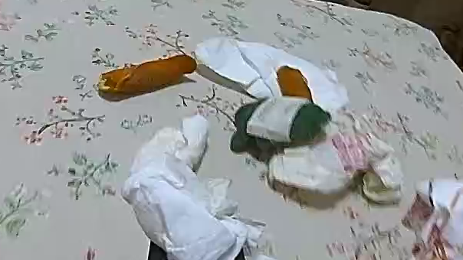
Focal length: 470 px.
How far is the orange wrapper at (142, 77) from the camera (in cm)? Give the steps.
Actual size ~ 7.6 cm
Opposite edges: (98, 88), (195, 65)
Size in pixels = sqrt((195 - 98)**2 + (88 - 65)**2) = 100 px
Distance = focal length * actual size / size in pixels = 470 * 7.6 / 100 = 35.7 cm
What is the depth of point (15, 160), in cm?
26.8
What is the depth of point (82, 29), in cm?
39.7
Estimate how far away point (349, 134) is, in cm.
29.6
